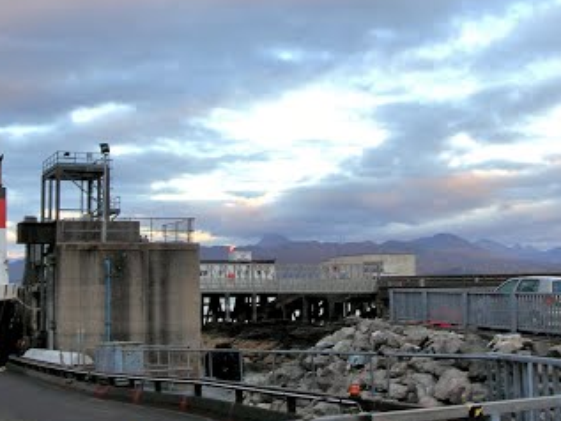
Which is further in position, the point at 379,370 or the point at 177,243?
the point at 177,243

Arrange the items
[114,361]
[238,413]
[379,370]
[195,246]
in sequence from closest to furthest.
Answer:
[238,413] → [379,370] → [114,361] → [195,246]

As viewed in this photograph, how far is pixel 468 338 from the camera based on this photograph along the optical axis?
20230mm

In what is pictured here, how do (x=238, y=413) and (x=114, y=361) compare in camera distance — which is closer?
(x=238, y=413)

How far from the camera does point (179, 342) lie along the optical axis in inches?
1385

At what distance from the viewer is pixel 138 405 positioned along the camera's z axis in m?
16.3

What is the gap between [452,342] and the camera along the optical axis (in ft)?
63.2

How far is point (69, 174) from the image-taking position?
39.8 metres

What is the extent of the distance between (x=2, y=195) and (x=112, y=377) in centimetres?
3090

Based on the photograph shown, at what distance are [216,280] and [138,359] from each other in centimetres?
3635

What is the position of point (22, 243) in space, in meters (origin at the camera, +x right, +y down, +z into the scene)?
(-11.08, 1.43, 35.73)

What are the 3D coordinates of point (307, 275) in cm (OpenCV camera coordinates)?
(178, 466, 6034)

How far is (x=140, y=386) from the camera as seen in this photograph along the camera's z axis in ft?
59.9

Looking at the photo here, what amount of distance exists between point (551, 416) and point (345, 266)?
60118 millimetres

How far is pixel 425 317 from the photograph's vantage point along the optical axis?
24.8 m

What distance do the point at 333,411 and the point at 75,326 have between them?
72.0 ft

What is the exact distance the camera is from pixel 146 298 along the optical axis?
34.3m

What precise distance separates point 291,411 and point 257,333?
39.1 metres

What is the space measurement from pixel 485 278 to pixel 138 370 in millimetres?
32716

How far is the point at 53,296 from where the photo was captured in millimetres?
33231

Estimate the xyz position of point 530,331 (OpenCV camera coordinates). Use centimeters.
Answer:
(576, 285, 1997)

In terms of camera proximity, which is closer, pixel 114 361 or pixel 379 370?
pixel 379 370

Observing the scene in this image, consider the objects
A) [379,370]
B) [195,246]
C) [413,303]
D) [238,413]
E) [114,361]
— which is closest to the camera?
[238,413]
